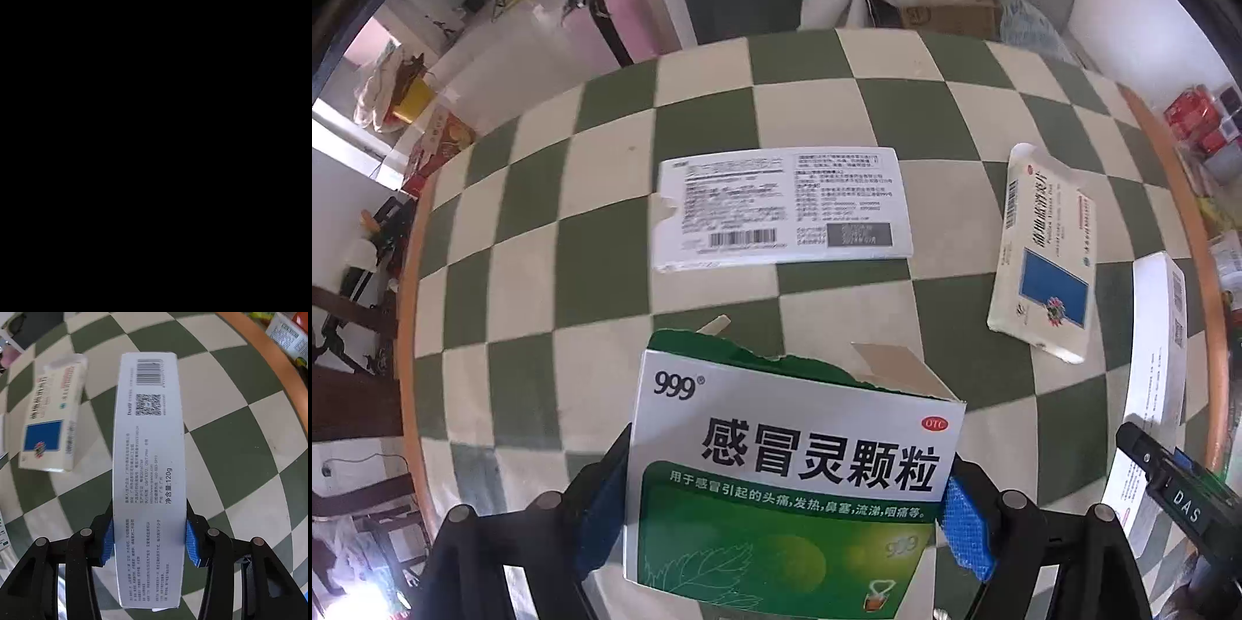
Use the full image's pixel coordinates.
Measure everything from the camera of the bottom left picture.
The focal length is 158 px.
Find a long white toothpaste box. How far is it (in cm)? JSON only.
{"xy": [149, 452], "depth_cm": 10.1}
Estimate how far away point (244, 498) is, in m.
0.127
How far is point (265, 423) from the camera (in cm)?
13.0
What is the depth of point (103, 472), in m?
0.142
